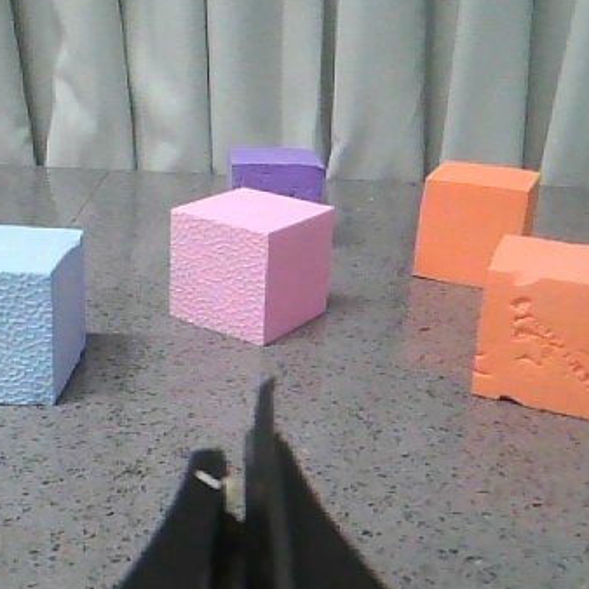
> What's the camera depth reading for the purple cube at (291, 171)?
545 millimeters
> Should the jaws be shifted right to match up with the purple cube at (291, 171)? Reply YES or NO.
YES
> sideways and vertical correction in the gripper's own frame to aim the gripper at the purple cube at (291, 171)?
right 35 millimeters and down 57 millimeters
